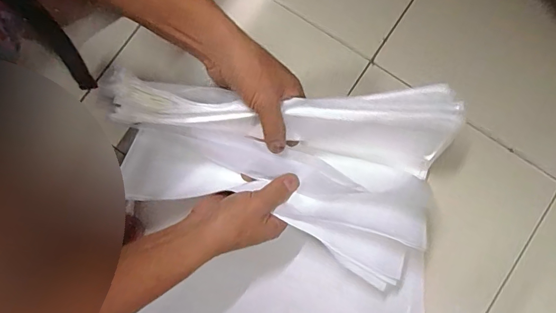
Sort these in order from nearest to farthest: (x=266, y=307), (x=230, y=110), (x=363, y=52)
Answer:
(x=230, y=110)
(x=266, y=307)
(x=363, y=52)

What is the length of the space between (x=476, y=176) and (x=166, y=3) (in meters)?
0.426

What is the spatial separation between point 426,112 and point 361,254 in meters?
0.160

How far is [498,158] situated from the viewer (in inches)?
20.88

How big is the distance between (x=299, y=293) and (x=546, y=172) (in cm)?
35.1

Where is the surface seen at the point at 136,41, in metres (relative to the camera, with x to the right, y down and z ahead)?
(-0.192, -0.156, 0.555)

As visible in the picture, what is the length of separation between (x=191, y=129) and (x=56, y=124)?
224 millimetres

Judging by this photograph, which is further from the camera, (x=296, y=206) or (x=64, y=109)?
(x=64, y=109)

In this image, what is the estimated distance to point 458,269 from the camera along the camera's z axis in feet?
1.698

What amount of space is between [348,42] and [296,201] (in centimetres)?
25.7

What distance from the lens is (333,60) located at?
22.49 inches

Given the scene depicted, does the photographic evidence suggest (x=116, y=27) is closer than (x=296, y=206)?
No

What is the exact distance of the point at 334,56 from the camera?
22.46 inches

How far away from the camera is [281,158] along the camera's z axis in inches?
16.89

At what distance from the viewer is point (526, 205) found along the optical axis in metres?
0.522

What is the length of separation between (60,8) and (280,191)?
372 mm

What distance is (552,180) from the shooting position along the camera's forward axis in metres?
0.523

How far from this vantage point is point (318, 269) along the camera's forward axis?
50.9 cm

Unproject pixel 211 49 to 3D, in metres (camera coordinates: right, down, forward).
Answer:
(-0.061, -0.097, 0.373)

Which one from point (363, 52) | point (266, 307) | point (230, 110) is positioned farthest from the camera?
point (363, 52)

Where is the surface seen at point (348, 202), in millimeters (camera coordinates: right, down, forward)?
(74, 48, 432)

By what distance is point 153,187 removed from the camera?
17.91 inches

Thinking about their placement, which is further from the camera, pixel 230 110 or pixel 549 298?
pixel 549 298
